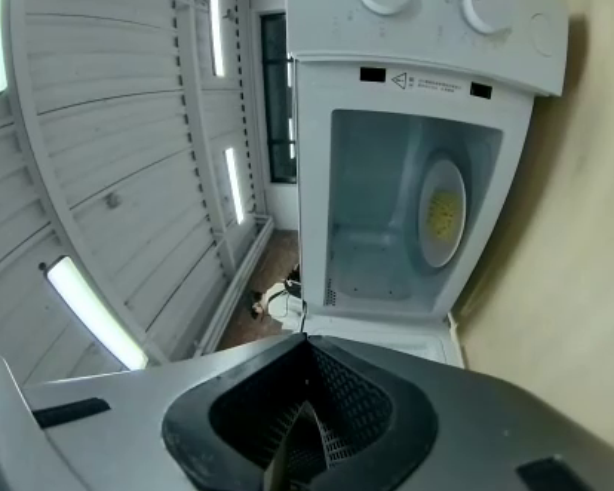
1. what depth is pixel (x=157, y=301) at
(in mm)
2293 millimeters
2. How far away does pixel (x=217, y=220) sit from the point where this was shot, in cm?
321.8 centimeters
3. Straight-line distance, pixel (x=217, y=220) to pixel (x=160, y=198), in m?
1.082 meters
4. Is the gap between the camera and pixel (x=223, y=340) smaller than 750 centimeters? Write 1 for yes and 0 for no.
1
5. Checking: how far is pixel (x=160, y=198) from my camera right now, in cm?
217.6 centimeters
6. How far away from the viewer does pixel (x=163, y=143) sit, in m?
2.048 meters
